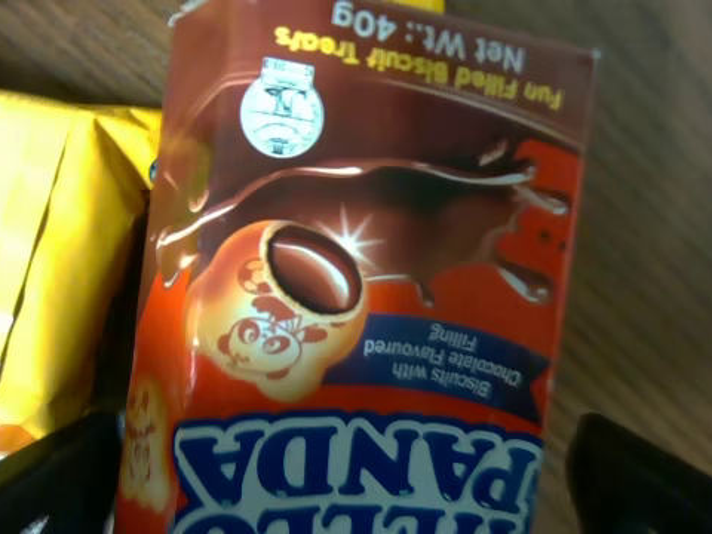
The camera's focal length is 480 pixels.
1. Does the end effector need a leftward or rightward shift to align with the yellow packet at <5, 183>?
left
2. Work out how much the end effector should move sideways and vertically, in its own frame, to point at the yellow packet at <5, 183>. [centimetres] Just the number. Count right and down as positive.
(-5.5, -5.0)
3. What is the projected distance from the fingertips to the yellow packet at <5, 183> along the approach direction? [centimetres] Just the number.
0.6
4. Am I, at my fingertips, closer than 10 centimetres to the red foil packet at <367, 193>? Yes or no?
yes
